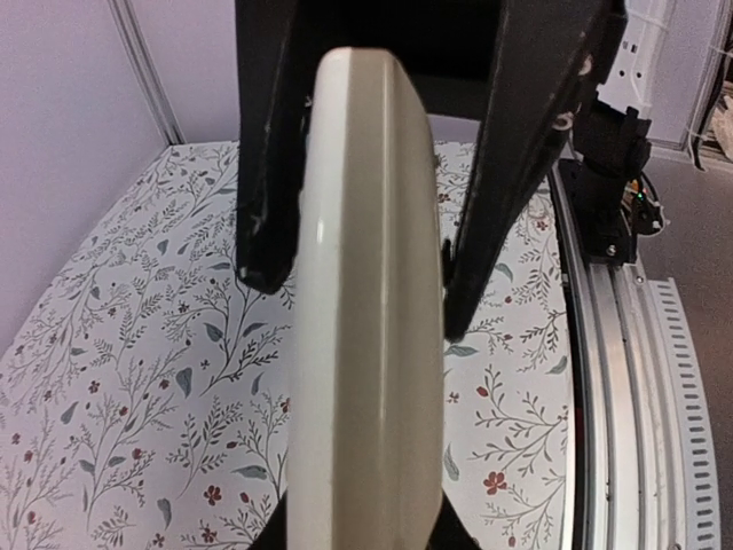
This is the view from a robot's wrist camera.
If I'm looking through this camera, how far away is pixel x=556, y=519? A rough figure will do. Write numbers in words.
two hundred twenty-seven millimetres

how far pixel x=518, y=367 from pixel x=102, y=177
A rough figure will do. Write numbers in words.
seven hundred sixteen millimetres

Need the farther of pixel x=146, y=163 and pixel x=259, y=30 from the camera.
pixel x=146, y=163

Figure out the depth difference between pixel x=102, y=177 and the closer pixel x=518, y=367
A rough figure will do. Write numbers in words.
two hundred seventy-two millimetres

